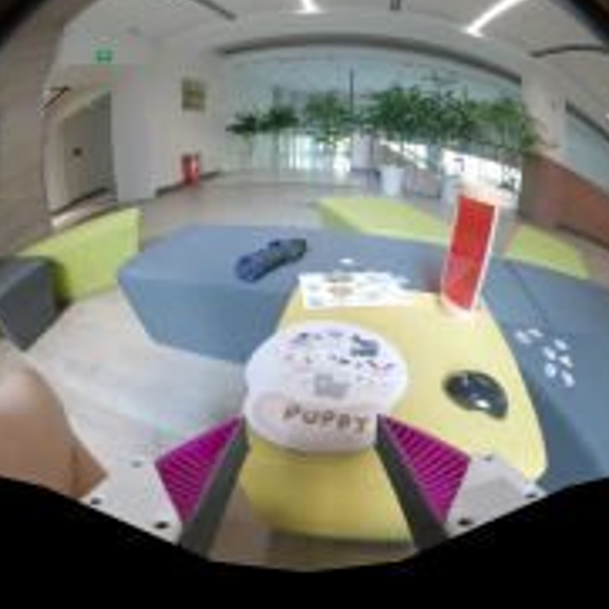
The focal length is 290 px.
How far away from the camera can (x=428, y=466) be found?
0.10 metres

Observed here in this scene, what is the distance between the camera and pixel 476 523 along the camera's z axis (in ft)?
0.18

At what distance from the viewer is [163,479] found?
8.4 cm

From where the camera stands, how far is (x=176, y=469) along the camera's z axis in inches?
3.71

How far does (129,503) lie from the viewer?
6.4 cm

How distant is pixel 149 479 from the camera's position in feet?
0.27

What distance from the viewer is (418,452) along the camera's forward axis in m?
0.11

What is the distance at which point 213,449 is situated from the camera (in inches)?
4.52
